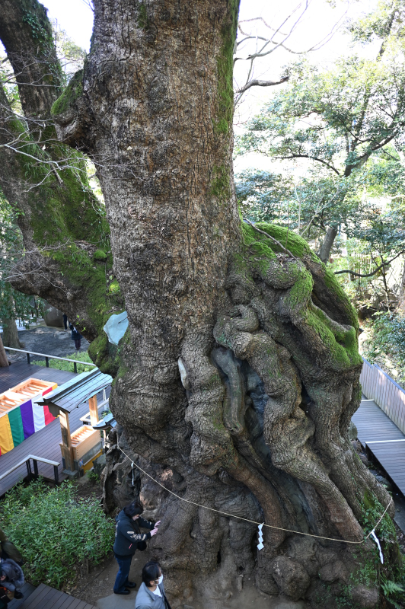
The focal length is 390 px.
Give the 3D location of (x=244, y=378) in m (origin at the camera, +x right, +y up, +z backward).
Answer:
(0.45, -0.79, -4.16)

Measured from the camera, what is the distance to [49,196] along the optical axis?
5633mm

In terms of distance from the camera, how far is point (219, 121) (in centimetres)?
388

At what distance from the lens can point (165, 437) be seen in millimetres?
4512

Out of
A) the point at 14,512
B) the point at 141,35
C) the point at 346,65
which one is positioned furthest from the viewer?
the point at 346,65

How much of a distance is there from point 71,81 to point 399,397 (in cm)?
755

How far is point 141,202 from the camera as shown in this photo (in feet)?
12.8

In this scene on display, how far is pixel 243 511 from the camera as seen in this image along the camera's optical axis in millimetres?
4488

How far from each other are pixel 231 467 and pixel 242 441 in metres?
0.30

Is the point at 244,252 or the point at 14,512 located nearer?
the point at 244,252

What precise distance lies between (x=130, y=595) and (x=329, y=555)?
7.58 feet

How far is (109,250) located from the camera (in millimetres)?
5840

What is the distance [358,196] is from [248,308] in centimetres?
729

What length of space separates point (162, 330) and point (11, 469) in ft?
14.1

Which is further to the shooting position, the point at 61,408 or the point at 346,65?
the point at 346,65

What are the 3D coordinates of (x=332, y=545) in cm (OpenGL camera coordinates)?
(144, -268, -434)

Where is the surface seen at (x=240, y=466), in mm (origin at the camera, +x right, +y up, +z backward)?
(401, -1723, -4152)

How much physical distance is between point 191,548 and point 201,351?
2.43 metres

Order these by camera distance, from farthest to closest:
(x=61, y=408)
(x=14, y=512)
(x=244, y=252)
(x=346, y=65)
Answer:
(x=346, y=65) > (x=61, y=408) > (x=14, y=512) > (x=244, y=252)

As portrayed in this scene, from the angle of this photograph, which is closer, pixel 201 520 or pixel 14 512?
pixel 201 520

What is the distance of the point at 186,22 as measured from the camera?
349 centimetres

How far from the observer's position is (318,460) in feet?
13.5

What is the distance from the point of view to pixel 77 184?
6.04 metres
